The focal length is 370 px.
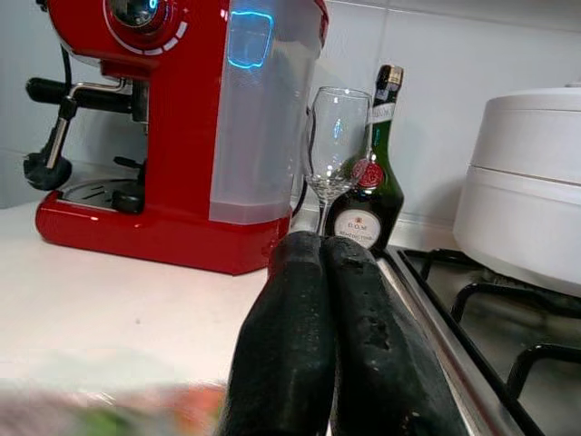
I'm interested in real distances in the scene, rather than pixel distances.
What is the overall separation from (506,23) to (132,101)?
1.613 feet

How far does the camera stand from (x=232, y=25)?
30.4 cm

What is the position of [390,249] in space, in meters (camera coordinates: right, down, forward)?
(0.140, 0.049, 0.487)

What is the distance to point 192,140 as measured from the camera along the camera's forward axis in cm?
32.9

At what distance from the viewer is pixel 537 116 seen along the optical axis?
0.309 m

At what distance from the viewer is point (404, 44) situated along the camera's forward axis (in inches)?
19.45

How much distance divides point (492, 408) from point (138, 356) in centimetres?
20.6

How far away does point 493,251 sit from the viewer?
1.104 feet

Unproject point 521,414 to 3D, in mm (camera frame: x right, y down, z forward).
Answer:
(126, 108, 192)

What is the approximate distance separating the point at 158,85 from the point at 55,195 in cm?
17.2

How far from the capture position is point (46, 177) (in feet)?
1.292

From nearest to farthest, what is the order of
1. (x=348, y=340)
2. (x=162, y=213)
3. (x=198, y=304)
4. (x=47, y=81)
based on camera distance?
(x=348, y=340), (x=198, y=304), (x=162, y=213), (x=47, y=81)

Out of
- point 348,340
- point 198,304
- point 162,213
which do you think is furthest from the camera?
point 162,213

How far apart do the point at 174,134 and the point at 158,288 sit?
0.138 meters

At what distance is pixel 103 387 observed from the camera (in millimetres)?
184

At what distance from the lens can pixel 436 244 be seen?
20.94 inches

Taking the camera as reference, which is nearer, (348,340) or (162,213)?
(348,340)

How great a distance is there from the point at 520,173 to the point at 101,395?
35.4 cm

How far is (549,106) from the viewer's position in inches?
11.88

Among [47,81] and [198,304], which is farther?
[47,81]

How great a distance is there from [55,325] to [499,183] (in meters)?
0.375

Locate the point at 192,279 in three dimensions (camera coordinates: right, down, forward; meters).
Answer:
(-0.087, 0.061, 0.335)

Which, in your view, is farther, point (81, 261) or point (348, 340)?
point (81, 261)
